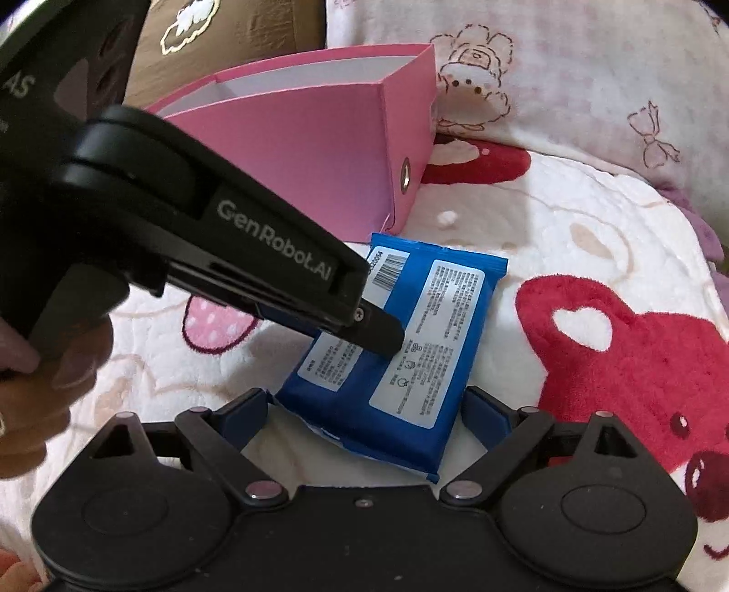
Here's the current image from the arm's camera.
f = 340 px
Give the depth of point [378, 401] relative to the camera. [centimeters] 14.0cm
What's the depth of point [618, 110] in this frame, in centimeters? 22.7cm
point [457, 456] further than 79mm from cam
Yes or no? Yes
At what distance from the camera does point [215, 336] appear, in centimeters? 19.0cm
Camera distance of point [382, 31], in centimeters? 28.7cm
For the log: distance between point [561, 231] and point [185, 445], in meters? 0.254m
